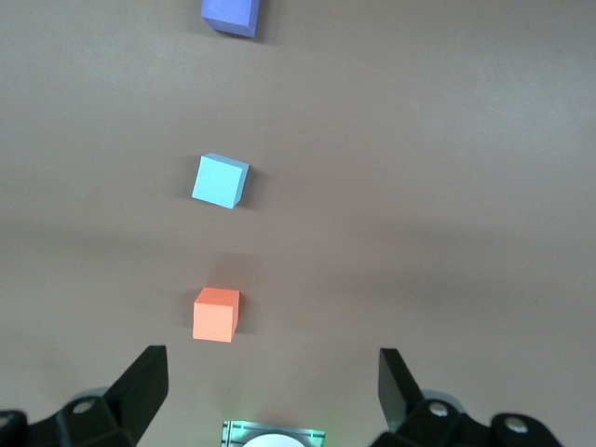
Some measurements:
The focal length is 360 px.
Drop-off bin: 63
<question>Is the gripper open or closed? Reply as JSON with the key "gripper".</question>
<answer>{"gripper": "open"}</answer>
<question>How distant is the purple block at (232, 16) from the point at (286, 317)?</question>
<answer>45.7 centimeters or so.</answer>
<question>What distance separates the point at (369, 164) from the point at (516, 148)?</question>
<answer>Just about 22.5 centimeters.</answer>
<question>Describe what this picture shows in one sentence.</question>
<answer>Three colored blocks, one blue-purple, one light blue and one orange, sit in a rough line on a plain grey-brown surface, with black gripper fingers at the bottom corners and part of a teal-edged object at the bottom edge.</answer>
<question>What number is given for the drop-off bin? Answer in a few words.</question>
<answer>Bin 63.</answer>
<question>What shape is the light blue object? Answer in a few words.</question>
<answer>A cube.</answer>
